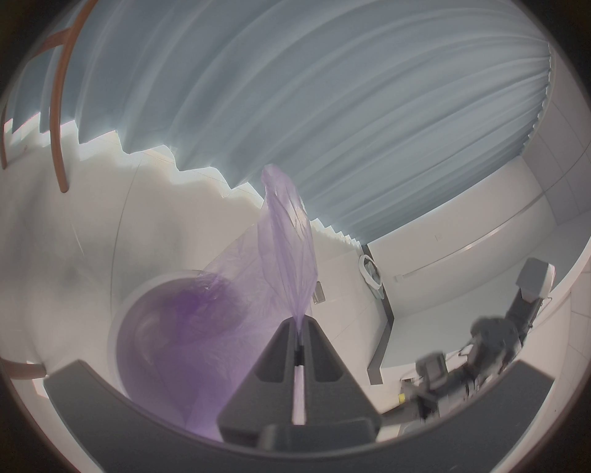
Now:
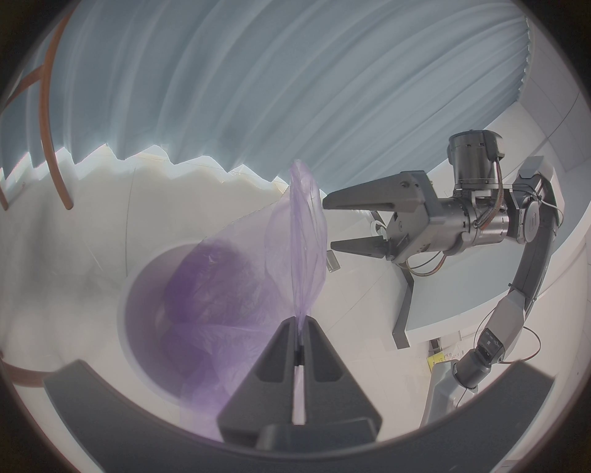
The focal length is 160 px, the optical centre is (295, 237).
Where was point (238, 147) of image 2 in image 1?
[247, 166]
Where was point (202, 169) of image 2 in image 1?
[206, 180]
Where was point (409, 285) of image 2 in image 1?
[388, 322]
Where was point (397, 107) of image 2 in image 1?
[404, 153]
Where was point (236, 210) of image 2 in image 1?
[233, 230]
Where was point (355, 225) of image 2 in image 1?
[344, 256]
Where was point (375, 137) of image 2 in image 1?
[378, 178]
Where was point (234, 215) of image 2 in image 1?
[230, 234]
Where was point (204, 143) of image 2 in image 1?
[214, 155]
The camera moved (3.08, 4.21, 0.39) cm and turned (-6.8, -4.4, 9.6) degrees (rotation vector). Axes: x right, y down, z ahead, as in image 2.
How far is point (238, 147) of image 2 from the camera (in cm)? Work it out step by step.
In image 1: (247, 166)
Lens distortion: too large to triangulate
Depth ≈ 54.7 cm
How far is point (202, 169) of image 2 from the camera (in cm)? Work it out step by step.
In image 1: (206, 180)
Lens distortion: too large to triangulate
Depth ≈ 57.8 cm
